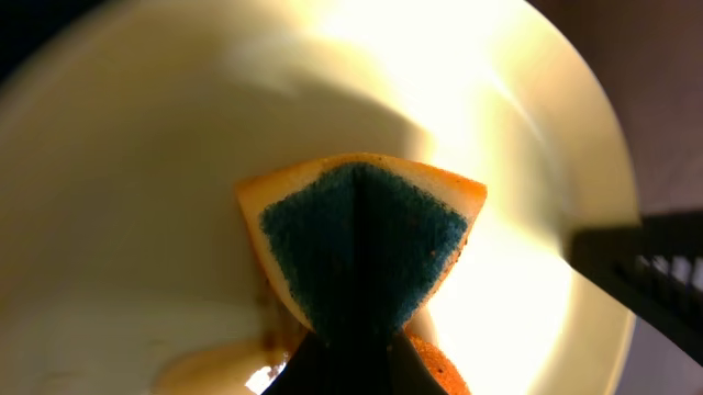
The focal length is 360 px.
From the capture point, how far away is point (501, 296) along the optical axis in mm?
130

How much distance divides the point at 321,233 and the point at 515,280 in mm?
92

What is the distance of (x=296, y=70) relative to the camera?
91 mm

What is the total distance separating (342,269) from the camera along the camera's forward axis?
6.9cm

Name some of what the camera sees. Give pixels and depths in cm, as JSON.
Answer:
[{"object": "folded orange-teal coarse sponge", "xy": [364, 229], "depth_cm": 6.9}]

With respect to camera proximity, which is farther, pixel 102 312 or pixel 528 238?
pixel 528 238

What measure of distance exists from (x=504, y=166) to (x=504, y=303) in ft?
0.168

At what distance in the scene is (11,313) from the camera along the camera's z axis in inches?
2.94

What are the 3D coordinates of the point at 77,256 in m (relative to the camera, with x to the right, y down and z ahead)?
(-0.061, 0.013, 0.078)

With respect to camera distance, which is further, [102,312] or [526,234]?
[526,234]

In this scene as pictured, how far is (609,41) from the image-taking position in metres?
0.184

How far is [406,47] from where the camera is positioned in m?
0.095

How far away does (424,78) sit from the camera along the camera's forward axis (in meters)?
0.100

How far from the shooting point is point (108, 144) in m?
0.076

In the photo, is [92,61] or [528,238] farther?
[528,238]

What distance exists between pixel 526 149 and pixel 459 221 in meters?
0.062

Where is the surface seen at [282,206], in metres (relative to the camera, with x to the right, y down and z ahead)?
(-0.014, 0.002, 0.069)

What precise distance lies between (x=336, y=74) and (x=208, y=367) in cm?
8.5
